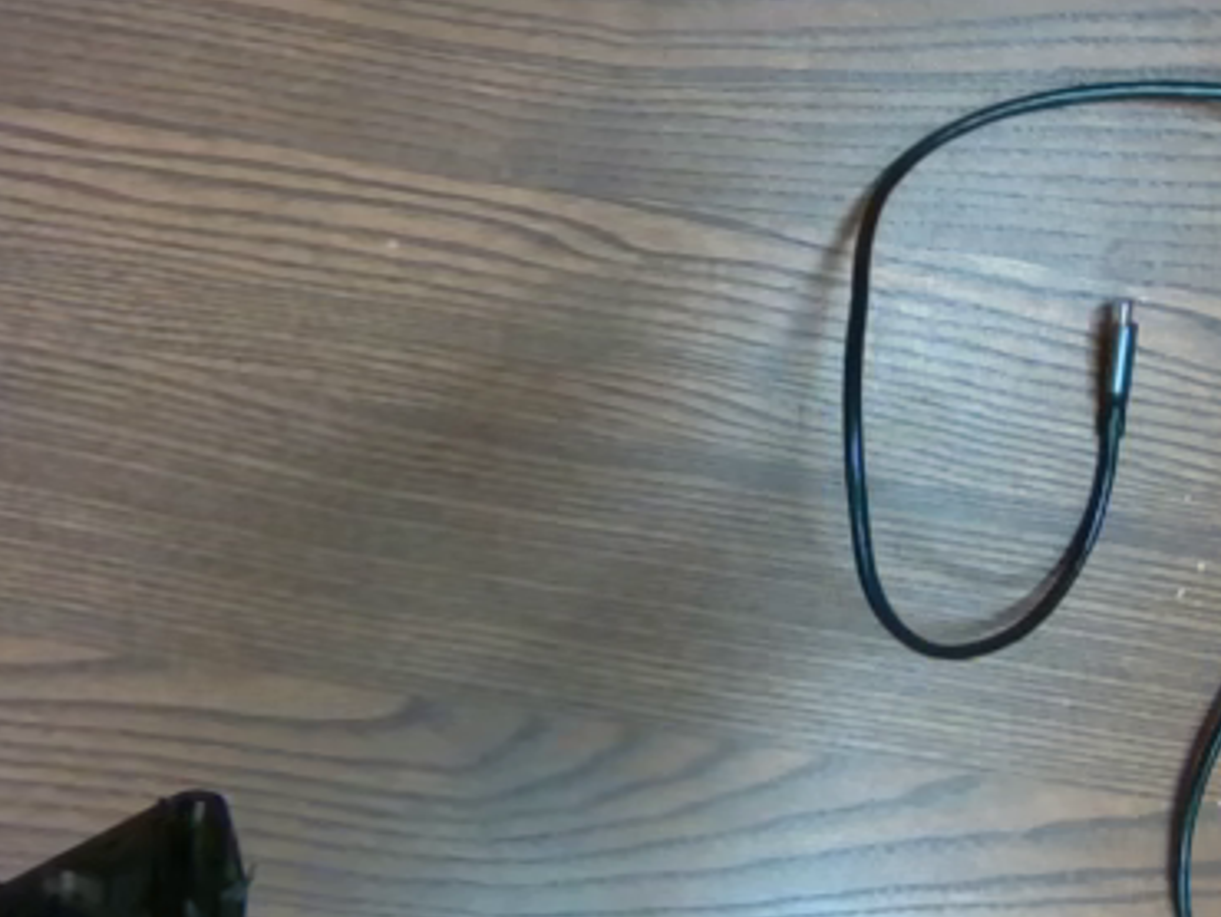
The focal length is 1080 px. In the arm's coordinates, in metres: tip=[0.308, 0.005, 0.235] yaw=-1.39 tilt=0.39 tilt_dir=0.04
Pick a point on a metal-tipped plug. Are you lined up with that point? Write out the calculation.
Metal-tipped plug: pixel (1120, 341)
Spot straight below the gripper: (726, 524)
Error right in the image ≈ 0.122 m
Error up in the image ≈ 0.058 m
Image right, in the arm's axes = (cos(yaw), sin(yaw)) = (cos(-1.39), sin(-1.39)) = (0.180, -0.984)
Image up, in the arm's axes = (-sin(yaw), cos(yaw)) = (0.984, 0.180)
Move = error right × image right + error up × image up = 0.122 × (0.180, -0.984) + 0.058 × (0.984, 0.180) = (0.079, -0.110) m
New position = tip + move = (0.308, 0.005) + (0.079, -0.110) = (0.387, -0.105) m
Distance to move = √(0.079² + (-0.110)²) = 0.135 m
Lined up (within 0.02 m)? 0.135 ≥ 0.02, so no
